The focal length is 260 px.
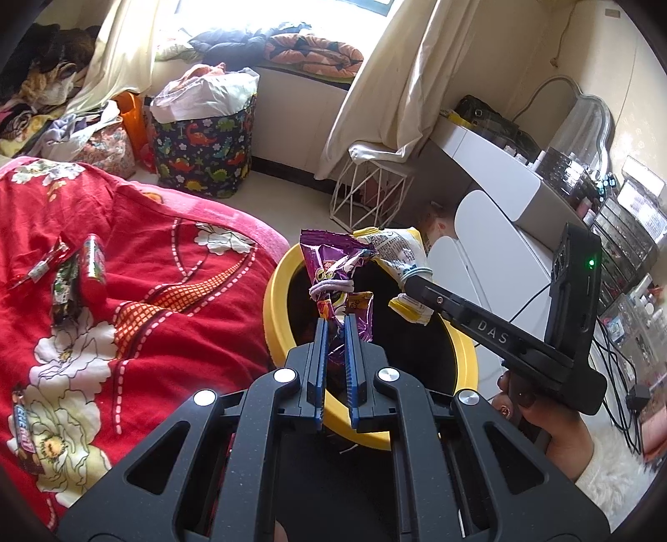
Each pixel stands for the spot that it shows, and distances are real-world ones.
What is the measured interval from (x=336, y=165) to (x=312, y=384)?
1306 millimetres

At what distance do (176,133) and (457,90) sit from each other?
1406mm

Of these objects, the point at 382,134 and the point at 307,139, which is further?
the point at 307,139

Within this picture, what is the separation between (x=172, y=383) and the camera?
0.164 meters

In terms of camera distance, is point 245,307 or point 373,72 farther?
point 373,72

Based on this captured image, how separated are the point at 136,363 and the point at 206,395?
0.156 meters

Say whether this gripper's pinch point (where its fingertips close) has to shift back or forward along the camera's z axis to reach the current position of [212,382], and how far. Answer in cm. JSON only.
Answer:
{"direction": "forward", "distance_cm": 5.8}

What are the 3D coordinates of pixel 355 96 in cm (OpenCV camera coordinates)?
(10.5, -78.3, 100.2)

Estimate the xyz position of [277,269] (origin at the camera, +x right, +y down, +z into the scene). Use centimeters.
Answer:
(-5.2, 0.4, 23.8)

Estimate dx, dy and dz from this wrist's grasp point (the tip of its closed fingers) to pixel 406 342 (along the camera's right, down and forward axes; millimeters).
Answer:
(111, 82, 234)

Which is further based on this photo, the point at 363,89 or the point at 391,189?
the point at 391,189

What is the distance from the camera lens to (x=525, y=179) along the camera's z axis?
1.594 feet

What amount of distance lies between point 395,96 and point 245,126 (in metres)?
0.716

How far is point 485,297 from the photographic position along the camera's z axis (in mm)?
559

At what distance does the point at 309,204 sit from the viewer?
139.0 centimetres

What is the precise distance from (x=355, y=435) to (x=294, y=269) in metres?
0.167

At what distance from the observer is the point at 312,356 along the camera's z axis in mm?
88

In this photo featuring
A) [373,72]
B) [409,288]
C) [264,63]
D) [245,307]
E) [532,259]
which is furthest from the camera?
[264,63]

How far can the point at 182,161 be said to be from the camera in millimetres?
955

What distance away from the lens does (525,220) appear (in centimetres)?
49.9

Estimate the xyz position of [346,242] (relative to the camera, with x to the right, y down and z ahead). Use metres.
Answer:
(0.008, -0.014, 0.155)

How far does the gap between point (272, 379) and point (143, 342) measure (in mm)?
174

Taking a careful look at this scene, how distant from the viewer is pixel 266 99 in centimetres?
114.4

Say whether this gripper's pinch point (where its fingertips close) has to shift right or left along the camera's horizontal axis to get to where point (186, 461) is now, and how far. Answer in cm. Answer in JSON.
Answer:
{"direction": "left", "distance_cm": 3.4}

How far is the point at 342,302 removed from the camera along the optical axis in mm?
130

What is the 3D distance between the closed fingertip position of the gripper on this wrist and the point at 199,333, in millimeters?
141

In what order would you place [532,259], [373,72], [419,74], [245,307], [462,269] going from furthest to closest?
1. [373,72]
2. [419,74]
3. [462,269]
4. [532,259]
5. [245,307]
